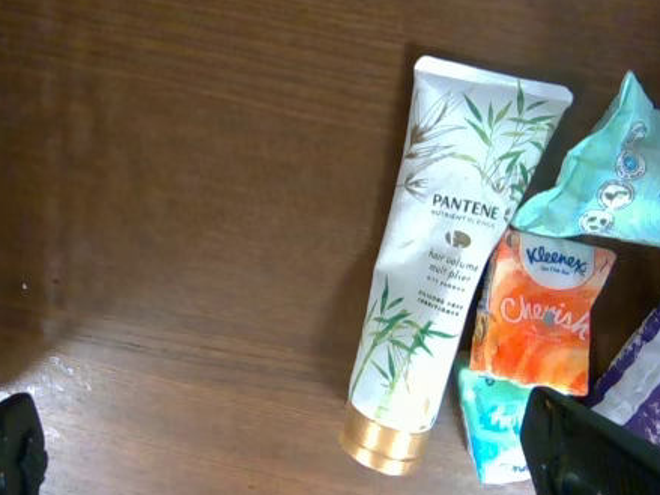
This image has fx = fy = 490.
Operator: Need to know the nearer one: the point at (520, 367) or the point at (369, 264). Use a full sentence.
Robot: Comparing the point at (520, 367) and the point at (369, 264), the smaller distance from the camera belongs to the point at (520, 367).
Operator: Where along the depth axis is the point at (468, 32), counting from the camera (m)? No need to be exact. Use a full sentence.
Robot: Seen from the camera, the point at (468, 32) lies at a depth of 0.25 meters.
Operator: distance from camera to the point at (360, 446) (m)? No need to be exact. Use a full sentence.
Robot: The picture puts the point at (360, 446) at a depth of 0.27 meters.
Operator: What's the distance from my viewpoint to the point at (420, 85) (m)? No need to be exact. Use a full sentence.
Robot: The camera is separated from the point at (420, 85) by 0.25 meters.
Operator: Find the depth of the point at (115, 178). Use m. No need to be exact. Use a full sentence.
Robot: The range from the camera to the point at (115, 178) is 0.28 meters.
Operator: Compute the depth of the point at (471, 69) in camera coordinates. Use m. No need to be exact. Use a full sentence.
Robot: The distance from the camera to the point at (471, 69) comes out to 0.25 meters.
